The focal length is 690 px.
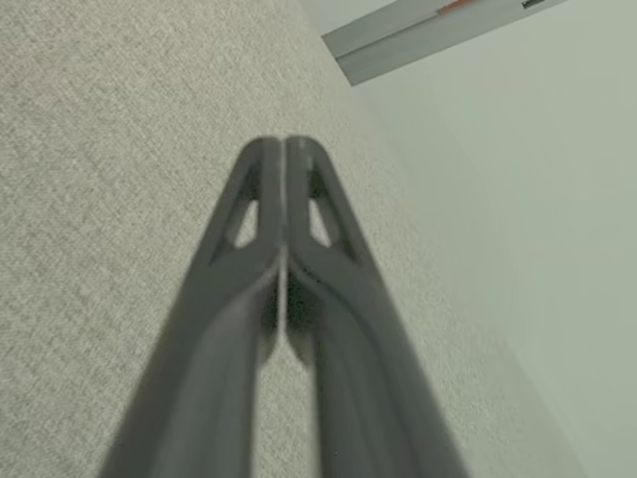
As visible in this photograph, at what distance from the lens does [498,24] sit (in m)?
0.728

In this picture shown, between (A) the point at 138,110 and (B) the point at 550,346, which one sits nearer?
(A) the point at 138,110

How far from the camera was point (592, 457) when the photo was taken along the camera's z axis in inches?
48.18

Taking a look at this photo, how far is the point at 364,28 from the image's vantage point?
0.746 m

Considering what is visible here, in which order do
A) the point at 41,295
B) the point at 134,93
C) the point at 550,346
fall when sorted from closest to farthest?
the point at 41,295 → the point at 134,93 → the point at 550,346

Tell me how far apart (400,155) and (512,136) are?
0.133 m

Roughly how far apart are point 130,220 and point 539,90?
2.152 ft

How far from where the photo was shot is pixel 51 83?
0.675 ft

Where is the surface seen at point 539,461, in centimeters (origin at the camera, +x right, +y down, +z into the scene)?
(16.0, 15.9, 54.2)

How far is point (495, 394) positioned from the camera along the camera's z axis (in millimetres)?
493

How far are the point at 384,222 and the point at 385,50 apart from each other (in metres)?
0.406

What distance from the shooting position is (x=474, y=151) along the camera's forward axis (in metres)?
0.840

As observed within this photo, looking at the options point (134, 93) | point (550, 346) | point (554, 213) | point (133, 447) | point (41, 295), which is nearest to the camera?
point (133, 447)

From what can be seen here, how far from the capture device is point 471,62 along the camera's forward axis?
76.1 centimetres

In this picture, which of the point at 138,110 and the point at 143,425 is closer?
the point at 143,425

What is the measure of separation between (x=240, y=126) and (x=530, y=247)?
2.325 feet

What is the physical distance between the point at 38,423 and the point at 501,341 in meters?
0.432

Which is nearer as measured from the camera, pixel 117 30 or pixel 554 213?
pixel 117 30

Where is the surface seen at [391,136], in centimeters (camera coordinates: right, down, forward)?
(9.1, -12.7, 83.9)

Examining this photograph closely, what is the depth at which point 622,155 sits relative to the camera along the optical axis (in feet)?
2.697

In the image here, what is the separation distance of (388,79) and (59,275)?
0.648 m

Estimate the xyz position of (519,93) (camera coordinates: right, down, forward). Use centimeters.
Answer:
(22.9, -16.6, 78.0)

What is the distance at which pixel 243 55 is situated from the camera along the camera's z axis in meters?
0.320
